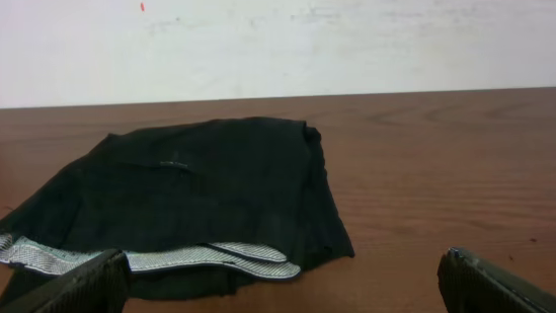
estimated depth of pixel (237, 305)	263 mm
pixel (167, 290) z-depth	264 mm
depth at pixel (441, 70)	584 mm
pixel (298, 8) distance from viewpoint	527 mm
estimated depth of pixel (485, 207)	346 mm
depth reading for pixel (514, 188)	369 mm
